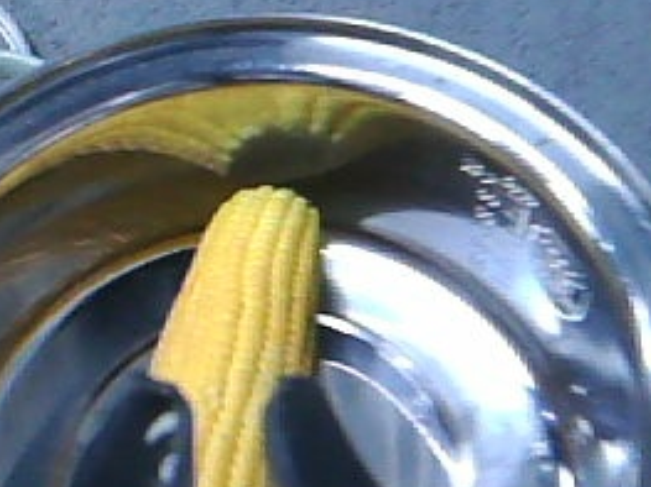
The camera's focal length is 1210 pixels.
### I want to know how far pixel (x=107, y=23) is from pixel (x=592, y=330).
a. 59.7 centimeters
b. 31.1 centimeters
b. 31.1 centimeters

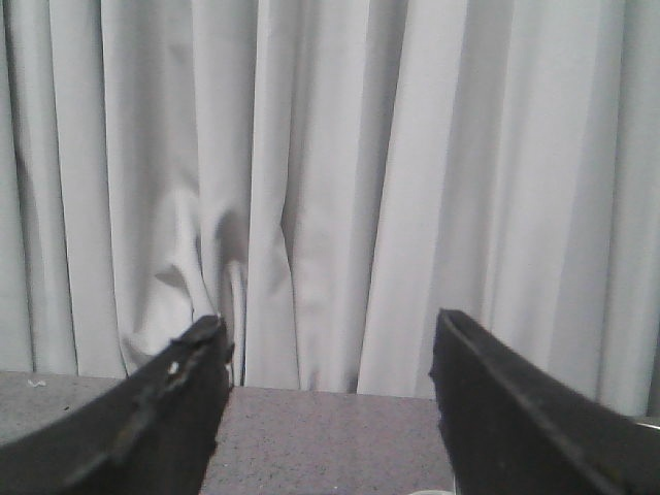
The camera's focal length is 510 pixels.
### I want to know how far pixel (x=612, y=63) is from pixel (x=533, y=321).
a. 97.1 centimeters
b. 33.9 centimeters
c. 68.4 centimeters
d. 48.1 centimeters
b. 33.9 centimeters

